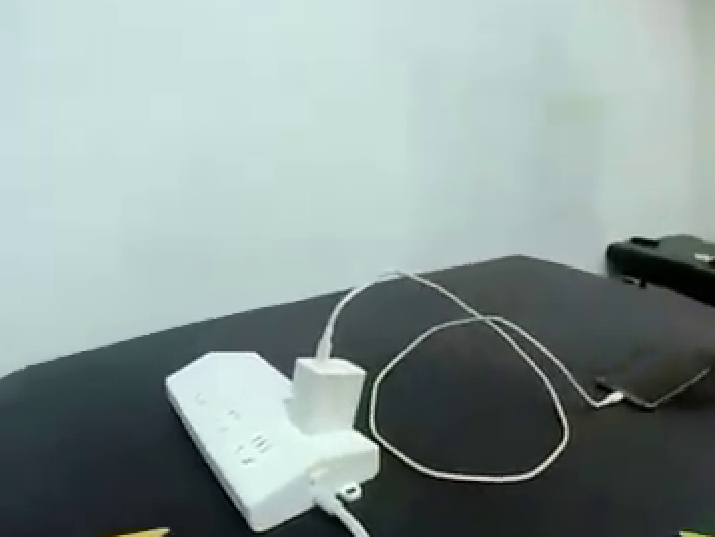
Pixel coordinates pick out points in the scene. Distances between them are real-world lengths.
> Report the point-to-point distance between the spot at (x=151, y=427) and the spot at (x=525, y=249). A rough figure will do.
0.91 m
> Report the depth value at the spot at (x=591, y=123). A rough figure will do.
1.04 m
> Of the spot at (x=151, y=427) and the spot at (x=525, y=249), which is a longer way from the camera?
The spot at (x=525, y=249)
> What is the depth value of the spot at (x=411, y=489)? A rough figure will do.
0.26 m
> Of the two, the spot at (x=465, y=337) and the spot at (x=237, y=431), which one is farther back?
The spot at (x=465, y=337)
> depth from camera for the spot at (x=157, y=373)
A rough figure will do.
0.44 m
> How far apart, point to point, are the spot at (x=237, y=431) and the spot at (x=591, y=123)? A rough figure will do.
1.20 m
